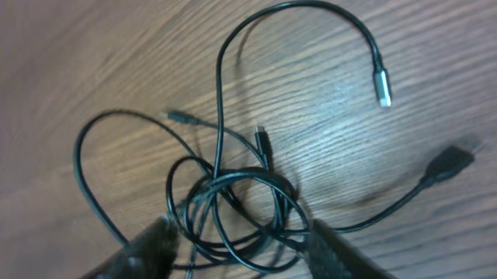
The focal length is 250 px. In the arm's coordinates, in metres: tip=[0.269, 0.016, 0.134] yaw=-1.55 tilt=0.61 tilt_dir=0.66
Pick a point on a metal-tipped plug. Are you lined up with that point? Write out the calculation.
Metal-tipped plug: pixel (380, 74)
Going straight down, the gripper lands at: (308, 184)
Offset right in the picture ≈ 0.059 m
Offset up in the picture ≈ 0.093 m
Picture right, in the arm's axes = (cos(yaw), sin(yaw)) = (cos(-1.55), sin(-1.55)) = (0.021, -1.000)
Picture up, in the arm's axes = (-sin(yaw), cos(yaw)) = (1.000, 0.021)
Move = offset right × picture right + offset up × picture up = 0.059 × (0.021, -1.000) + 0.093 × (1.000, 0.021) = (0.094, -0.057) m
Goal = tip + move = (0.269, 0.016) + (0.094, -0.057) = (0.363, -0.041) m
Length of the move = √(0.094² + (-0.057)²) = 0.110 m
Lined up (within 0.02 m)? 0.110 ≥ 0.02, so no
